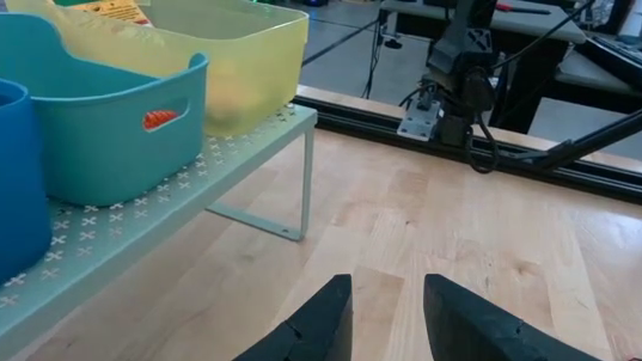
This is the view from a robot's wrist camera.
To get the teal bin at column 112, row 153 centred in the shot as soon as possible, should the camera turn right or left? left
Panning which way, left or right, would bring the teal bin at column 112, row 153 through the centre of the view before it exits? left
